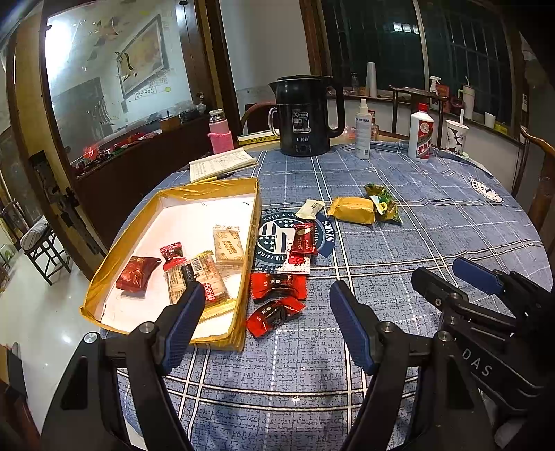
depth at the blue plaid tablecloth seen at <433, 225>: 29 cm.
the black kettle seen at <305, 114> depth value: 52 cm.
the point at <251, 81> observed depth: 169 cm.
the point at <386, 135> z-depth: 83 cm.
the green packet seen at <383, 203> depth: 31 cm.
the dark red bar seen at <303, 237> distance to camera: 29 cm.
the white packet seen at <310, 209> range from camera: 34 cm.
